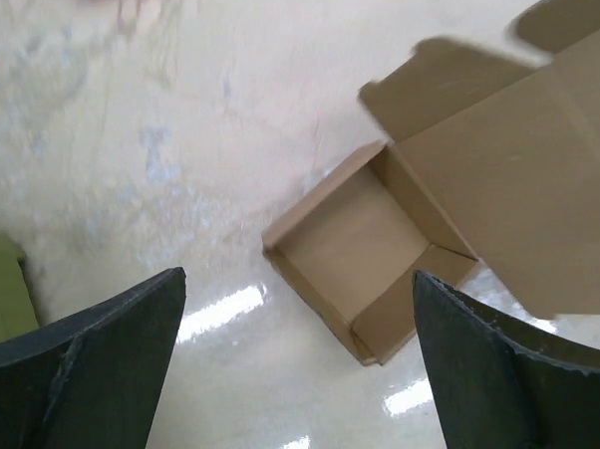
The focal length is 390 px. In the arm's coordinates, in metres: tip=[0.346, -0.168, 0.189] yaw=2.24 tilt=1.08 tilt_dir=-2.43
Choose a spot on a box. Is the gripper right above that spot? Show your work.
Box: pixel (514, 150)
Spot straight below the gripper: (321, 293)
Gap right in the picture ≈ 0.106 m
Gap up in the picture ≈ 0.066 m
Picture right, in the arm's axes = (cos(yaw), sin(yaw)) = (cos(2.24), sin(2.24)) = (-0.620, 0.784)
Picture up, in the arm's axes = (-sin(yaw), cos(yaw)) = (-0.784, -0.620)
Move = gap right × picture right + gap up × picture up = 0.106 × (-0.620, 0.784) + 0.066 × (-0.784, -0.620) = (-0.117, 0.042) m
New position = tip + move = (0.346, -0.168) + (-0.117, 0.042) = (0.229, -0.126) m
Length of the move = √((-0.117)² + 0.042²) = 0.124 m
Lined up (within 0.02 m)? 0.124 ≥ 0.02, so no
